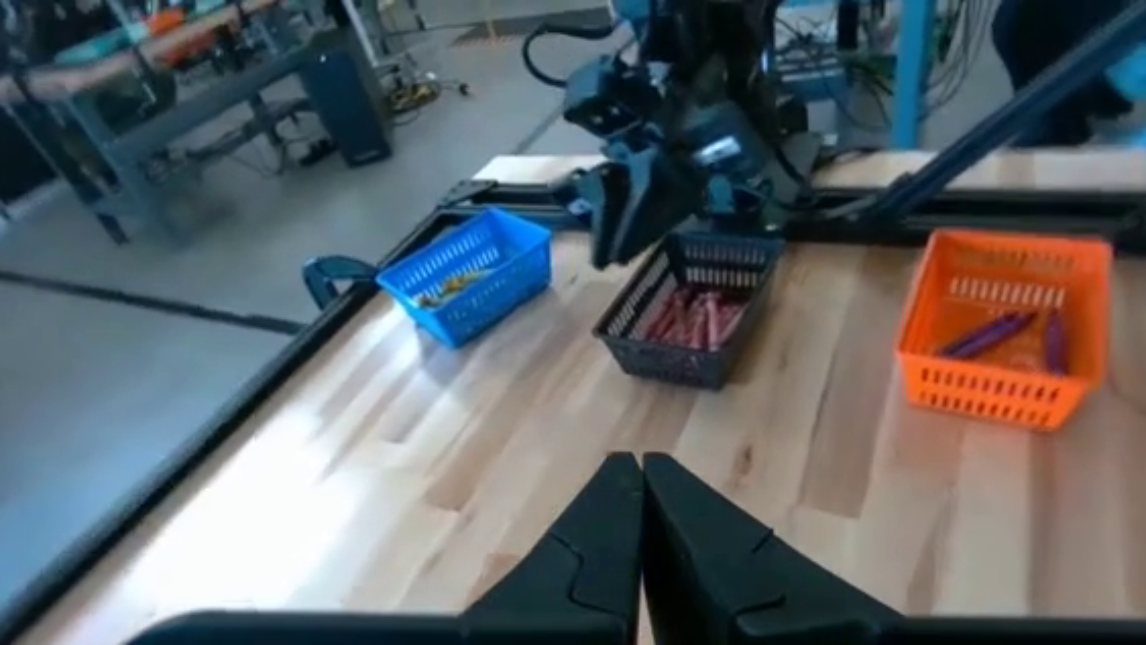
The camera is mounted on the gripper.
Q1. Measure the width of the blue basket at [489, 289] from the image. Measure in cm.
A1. 15.9 centimetres

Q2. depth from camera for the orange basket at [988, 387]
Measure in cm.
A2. 41.8 centimetres

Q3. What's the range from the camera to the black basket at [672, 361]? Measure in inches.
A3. 19.9 inches

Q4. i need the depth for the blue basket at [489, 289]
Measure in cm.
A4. 62.5 centimetres

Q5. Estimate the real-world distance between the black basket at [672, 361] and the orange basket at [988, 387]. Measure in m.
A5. 0.210 metres

